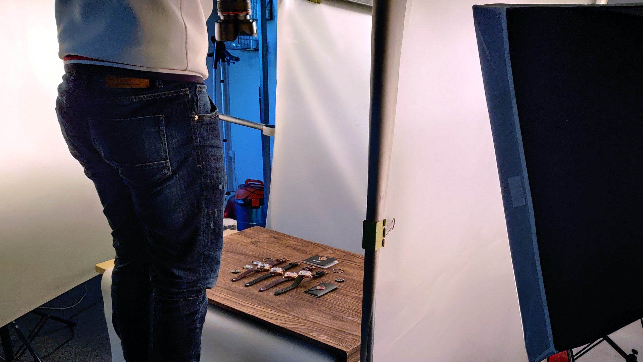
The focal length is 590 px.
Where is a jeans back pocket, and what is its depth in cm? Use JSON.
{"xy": [134, 148], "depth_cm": 120.2}
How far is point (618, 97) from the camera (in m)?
1.100
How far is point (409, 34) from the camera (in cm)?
111.2
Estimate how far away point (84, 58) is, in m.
1.207
